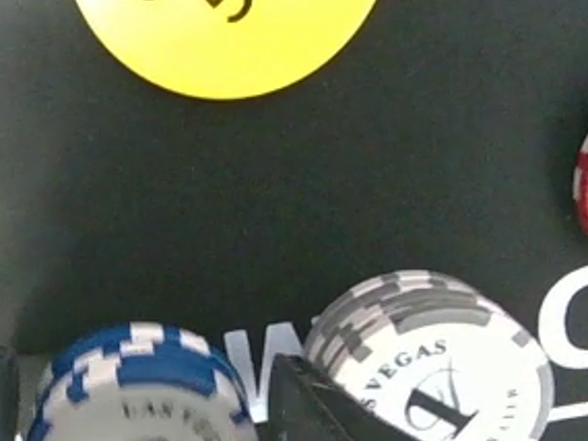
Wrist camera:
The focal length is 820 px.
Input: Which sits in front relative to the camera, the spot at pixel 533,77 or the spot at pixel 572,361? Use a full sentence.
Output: Of the spot at pixel 533,77 and the spot at pixel 572,361, the camera is closer to the spot at pixel 533,77.
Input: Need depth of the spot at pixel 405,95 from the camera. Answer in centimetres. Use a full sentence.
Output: Seen from the camera, the spot at pixel 405,95 lies at a depth of 14.3 cm.
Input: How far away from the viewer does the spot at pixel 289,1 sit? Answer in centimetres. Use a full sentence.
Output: The z-distance from the camera to the spot at pixel 289,1 is 12.9 cm.
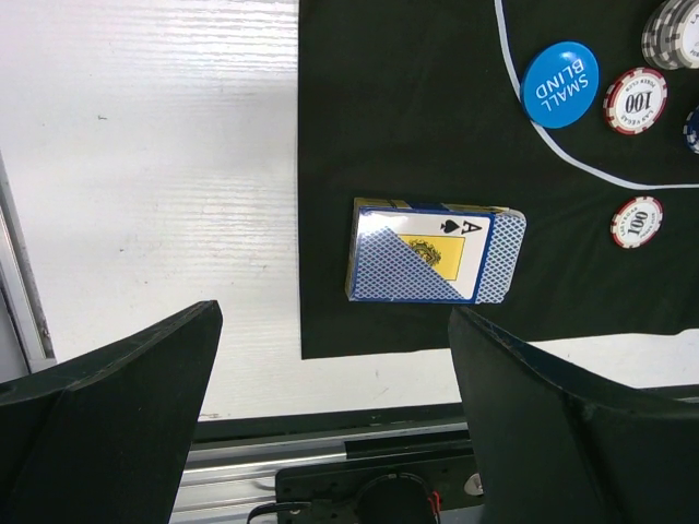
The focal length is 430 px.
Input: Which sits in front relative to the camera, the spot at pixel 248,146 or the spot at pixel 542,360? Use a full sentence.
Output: Of the spot at pixel 248,146 and the spot at pixel 542,360, the camera is closer to the spot at pixel 542,360.
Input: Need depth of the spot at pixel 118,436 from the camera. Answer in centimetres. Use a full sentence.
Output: Seen from the camera, the spot at pixel 118,436 lies at a depth of 8.7 cm.
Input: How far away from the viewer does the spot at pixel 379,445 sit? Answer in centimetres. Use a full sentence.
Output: The z-distance from the camera to the spot at pixel 379,445 is 37.9 cm.
